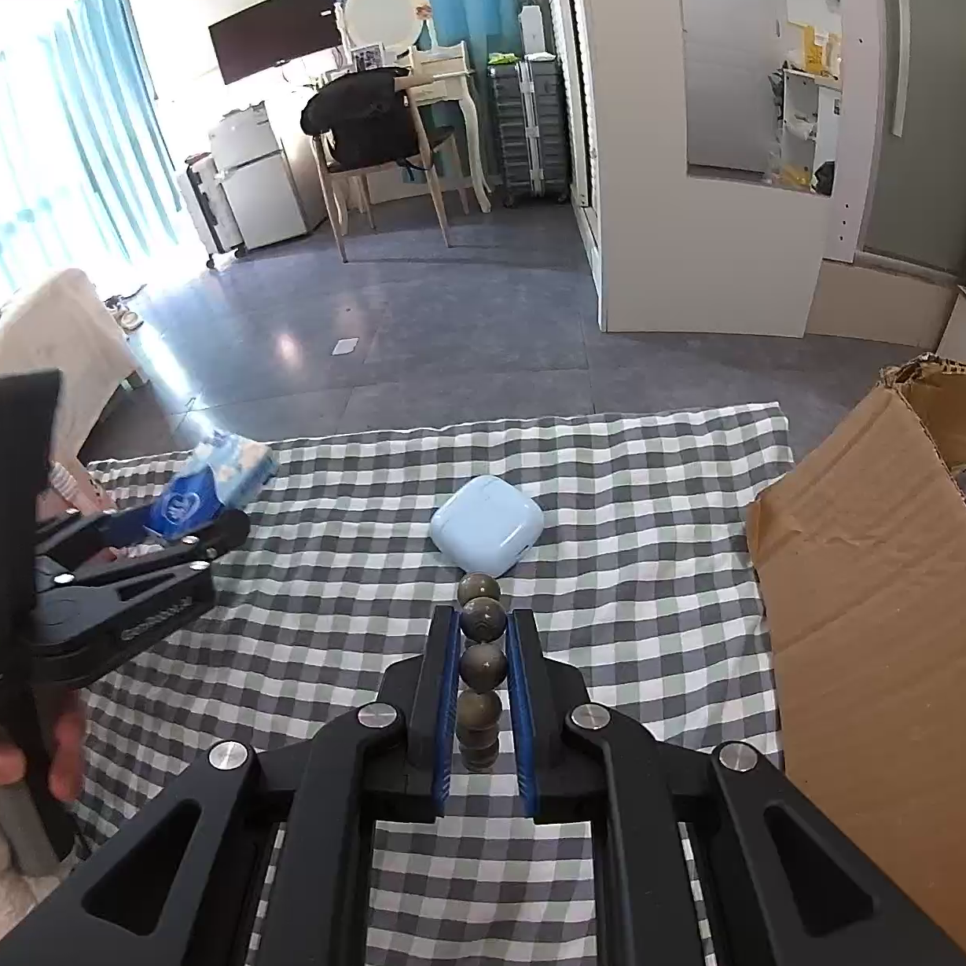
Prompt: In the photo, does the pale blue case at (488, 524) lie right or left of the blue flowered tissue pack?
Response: right

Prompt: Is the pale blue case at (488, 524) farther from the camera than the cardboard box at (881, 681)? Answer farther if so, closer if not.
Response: farther

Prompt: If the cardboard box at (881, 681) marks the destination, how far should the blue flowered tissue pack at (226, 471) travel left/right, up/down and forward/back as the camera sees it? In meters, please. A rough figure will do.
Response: 0.27 to the right; 0.08 down; 0.10 back

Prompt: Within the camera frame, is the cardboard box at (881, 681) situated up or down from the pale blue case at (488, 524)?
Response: down

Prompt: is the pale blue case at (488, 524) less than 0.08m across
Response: yes

